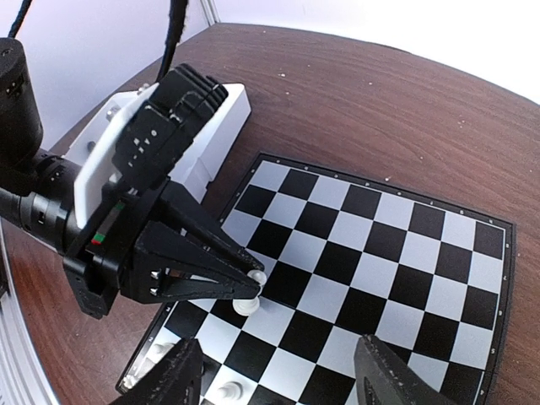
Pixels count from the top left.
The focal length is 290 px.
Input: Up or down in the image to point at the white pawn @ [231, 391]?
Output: Down, in the image.
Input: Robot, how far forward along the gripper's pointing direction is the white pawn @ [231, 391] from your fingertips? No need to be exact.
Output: About 4 centimetres, forward only.
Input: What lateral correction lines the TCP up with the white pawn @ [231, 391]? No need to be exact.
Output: For the white pawn @ [231, 391]: 3 centimetres to the left.
